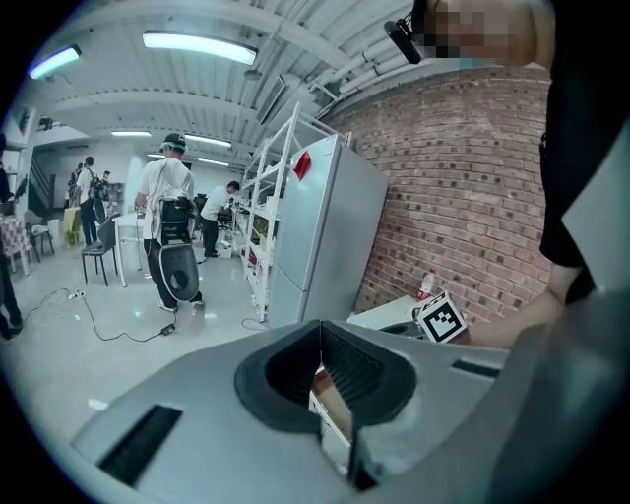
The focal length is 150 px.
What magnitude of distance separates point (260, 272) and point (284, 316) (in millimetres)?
568

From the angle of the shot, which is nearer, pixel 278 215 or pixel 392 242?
pixel 392 242

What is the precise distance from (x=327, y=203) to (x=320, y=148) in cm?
32.2

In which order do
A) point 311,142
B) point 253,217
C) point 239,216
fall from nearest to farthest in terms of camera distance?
point 311,142
point 253,217
point 239,216

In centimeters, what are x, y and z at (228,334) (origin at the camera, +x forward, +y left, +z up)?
(104.8, 74.3, -72.5)

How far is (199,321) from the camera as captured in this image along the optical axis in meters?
1.047

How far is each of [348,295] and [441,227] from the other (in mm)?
777

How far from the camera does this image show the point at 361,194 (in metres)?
0.838

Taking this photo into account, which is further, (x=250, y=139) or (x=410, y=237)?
(x=250, y=139)

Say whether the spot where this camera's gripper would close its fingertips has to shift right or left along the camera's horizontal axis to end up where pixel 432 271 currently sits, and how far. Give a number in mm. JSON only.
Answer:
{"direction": "right", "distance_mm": 668}

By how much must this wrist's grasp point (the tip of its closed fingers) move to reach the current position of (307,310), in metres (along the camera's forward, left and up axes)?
(0.762, 0.062, -0.327)

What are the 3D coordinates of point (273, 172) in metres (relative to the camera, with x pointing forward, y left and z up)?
(1.241, 0.396, 0.700)

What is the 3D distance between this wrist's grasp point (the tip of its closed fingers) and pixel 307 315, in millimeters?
860

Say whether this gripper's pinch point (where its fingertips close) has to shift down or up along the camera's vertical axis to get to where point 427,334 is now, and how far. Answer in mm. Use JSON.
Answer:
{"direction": "down", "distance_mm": 89}

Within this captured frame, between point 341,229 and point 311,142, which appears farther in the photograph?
point 311,142

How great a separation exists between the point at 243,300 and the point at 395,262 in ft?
5.154

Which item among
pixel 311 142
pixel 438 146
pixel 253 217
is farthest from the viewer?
pixel 253 217

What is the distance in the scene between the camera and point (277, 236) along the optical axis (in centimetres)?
112.0

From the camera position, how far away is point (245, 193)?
11.272ft

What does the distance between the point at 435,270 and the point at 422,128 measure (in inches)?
39.74

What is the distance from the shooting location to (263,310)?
50.40 inches

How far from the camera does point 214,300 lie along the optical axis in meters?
1.373

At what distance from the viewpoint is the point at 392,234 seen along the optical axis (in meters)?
1.001

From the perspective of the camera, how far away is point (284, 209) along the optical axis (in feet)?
3.397

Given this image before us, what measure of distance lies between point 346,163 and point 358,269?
69.9 centimetres

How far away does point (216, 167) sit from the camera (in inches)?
147.07

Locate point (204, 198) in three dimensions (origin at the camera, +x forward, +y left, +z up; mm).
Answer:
(4001, 3641, 1649)
